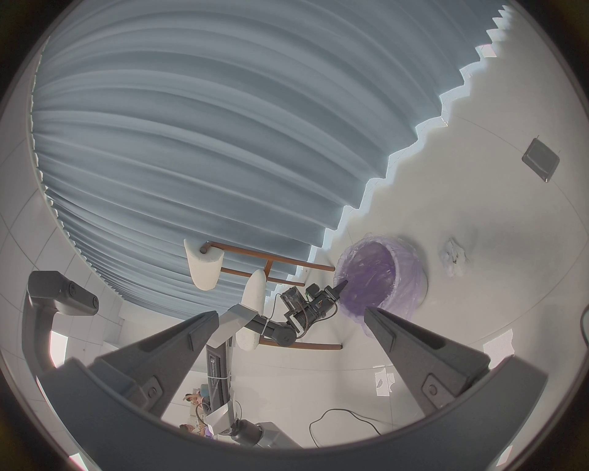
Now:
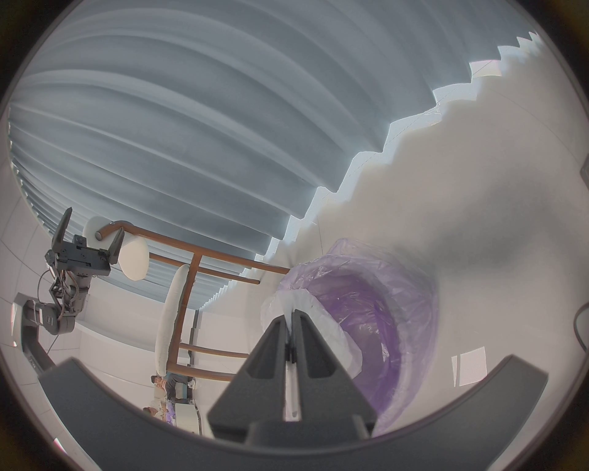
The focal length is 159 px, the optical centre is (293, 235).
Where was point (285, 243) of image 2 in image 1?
[323, 250]
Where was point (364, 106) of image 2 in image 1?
[370, 151]
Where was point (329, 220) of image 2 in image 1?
[356, 227]
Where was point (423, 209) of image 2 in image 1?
[413, 211]
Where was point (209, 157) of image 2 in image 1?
[272, 193]
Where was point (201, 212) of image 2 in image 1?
[258, 233]
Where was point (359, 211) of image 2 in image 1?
[376, 219]
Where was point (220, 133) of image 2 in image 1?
[277, 176]
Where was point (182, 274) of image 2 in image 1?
[261, 274]
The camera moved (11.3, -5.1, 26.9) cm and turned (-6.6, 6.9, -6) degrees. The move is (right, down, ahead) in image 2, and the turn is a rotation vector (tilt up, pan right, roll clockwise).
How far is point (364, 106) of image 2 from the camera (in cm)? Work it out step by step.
In image 1: (370, 151)
Lens distortion: too large to triangulate
Estimated depth ≈ 35.8 cm
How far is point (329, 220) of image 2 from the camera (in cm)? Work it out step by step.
In image 1: (356, 227)
Lens distortion: small
With the camera's turn undone = (356, 227) rotated by (6.6, -6.9, 6) degrees = (337, 215)
Parallax in x = 337 - 329 = 8 px, too small to triangulate
Estimated depth ≈ 60.3 cm
